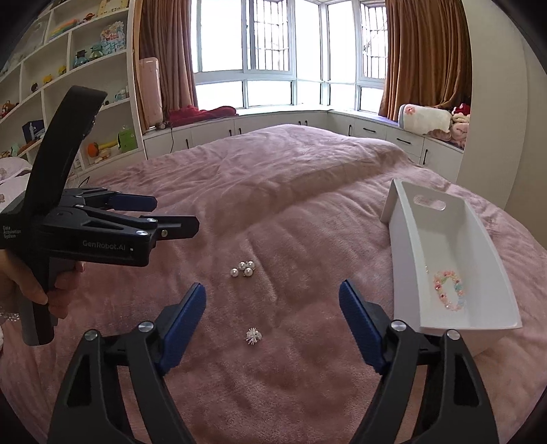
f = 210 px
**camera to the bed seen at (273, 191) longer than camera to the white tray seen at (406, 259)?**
yes

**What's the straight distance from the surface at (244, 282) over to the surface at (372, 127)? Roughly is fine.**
186 cm

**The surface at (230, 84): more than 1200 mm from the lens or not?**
yes

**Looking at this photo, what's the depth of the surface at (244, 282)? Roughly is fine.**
28 cm

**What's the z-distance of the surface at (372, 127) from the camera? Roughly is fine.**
158 cm

